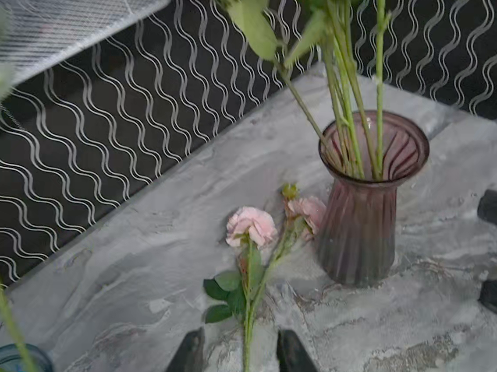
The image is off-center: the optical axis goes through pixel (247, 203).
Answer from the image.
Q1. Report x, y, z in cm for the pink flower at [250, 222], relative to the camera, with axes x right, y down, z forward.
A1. (1.2, 4.5, 45.1)

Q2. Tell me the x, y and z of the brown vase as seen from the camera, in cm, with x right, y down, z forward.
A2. (13.0, 5.3, 33.5)

